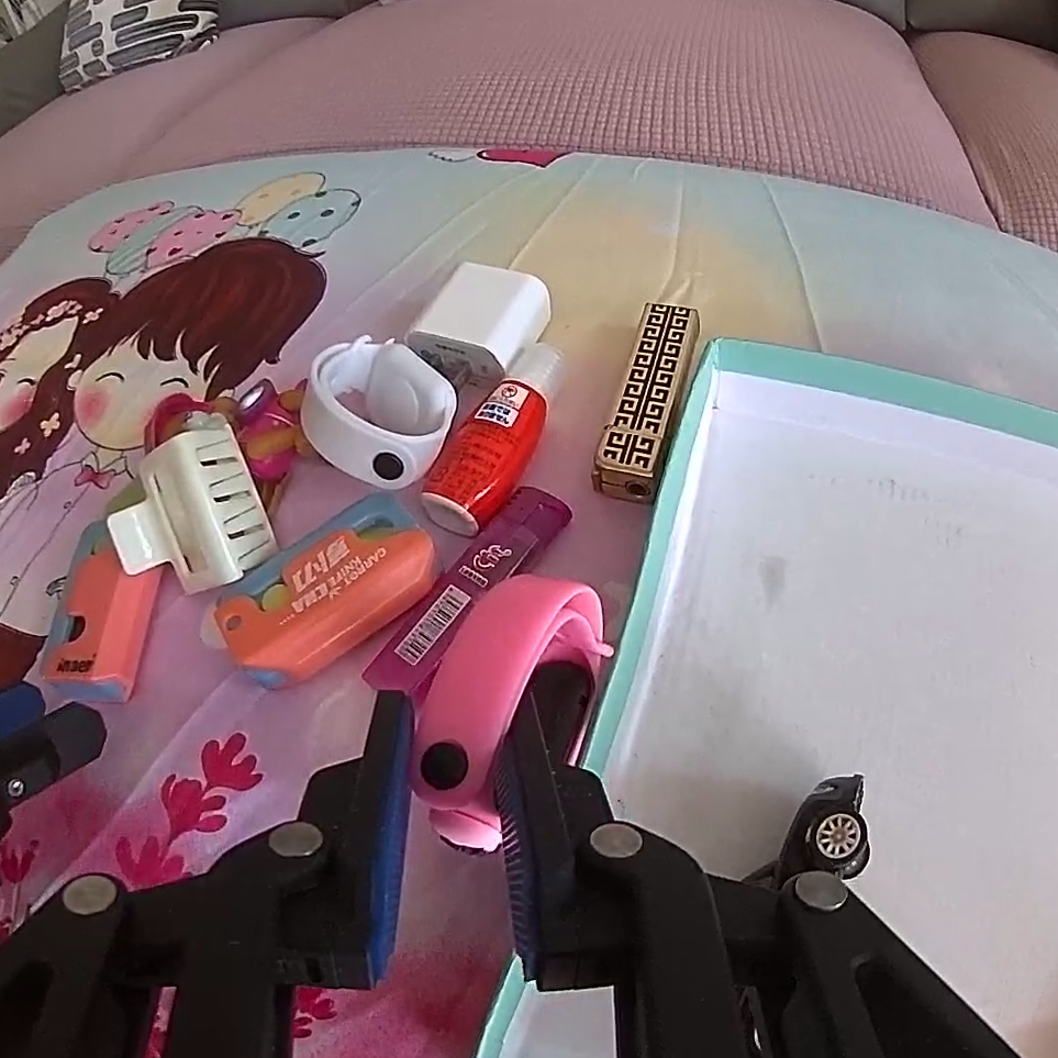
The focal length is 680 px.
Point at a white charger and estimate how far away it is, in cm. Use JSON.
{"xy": [477, 313], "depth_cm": 23.9}
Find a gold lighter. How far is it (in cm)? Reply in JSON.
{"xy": [644, 402], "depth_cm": 21.2}
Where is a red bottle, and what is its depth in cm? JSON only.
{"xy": [489, 449], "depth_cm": 21.4}
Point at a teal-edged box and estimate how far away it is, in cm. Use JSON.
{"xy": [665, 538], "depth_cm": 17.4}
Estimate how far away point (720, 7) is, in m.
0.457
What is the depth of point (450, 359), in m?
0.244
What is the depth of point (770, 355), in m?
0.189
